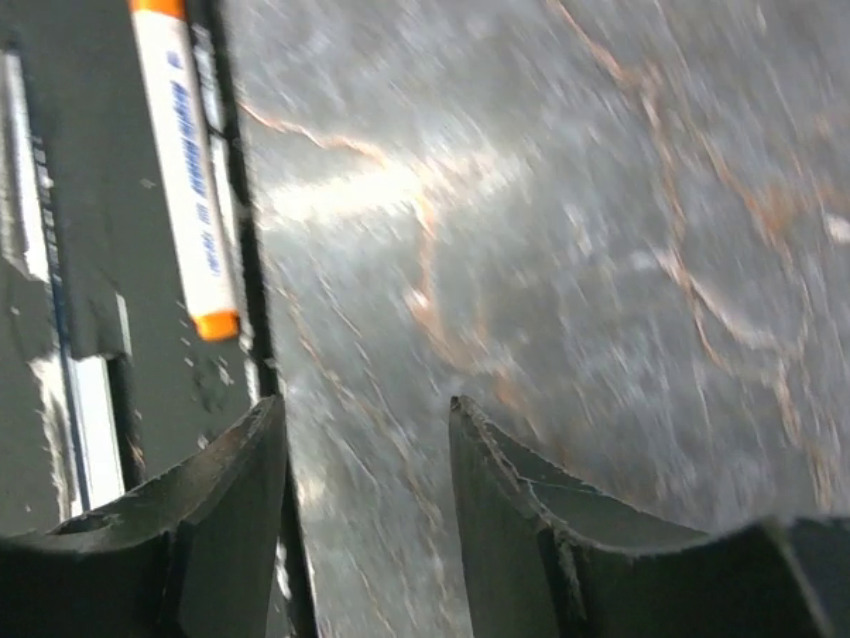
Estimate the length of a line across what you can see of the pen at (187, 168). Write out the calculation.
Real span ≈ 1.4 cm
Endpoints: (161, 173), (209, 164)
Apparent span = √((209 − 161)² + (173 − 164)²) = 49 px
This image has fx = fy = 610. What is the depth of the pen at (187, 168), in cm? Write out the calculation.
Depth = focal length × real span ÷ apparent span = 610 × 1.4 ÷ 49 = 17.4 cm
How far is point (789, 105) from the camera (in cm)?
15.1
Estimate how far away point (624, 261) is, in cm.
15.9
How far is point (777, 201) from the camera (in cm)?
15.2
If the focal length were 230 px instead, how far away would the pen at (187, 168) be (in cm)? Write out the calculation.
Depth = focal length × real span ÷ apparent span = 230 × 1.4 ÷ 49 = 6.6 cm
